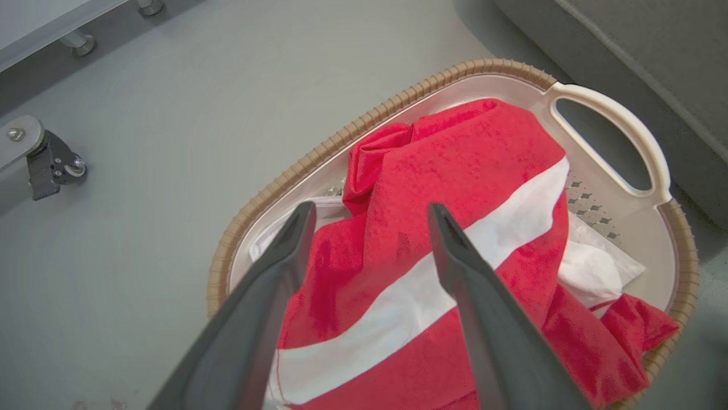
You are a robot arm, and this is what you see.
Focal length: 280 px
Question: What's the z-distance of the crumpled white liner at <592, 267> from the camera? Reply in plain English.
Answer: I'd say 20.2 cm.

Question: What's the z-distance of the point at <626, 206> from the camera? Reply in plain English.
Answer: I'd say 20.7 cm.

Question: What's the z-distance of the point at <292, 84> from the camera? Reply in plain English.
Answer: I'd say 37.6 cm.

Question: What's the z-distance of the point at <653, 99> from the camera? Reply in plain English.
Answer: I'd say 26.8 cm.

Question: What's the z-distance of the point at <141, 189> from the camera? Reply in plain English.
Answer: I'd say 32.9 cm.

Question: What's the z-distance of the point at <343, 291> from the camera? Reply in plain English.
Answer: I'd say 17.7 cm.

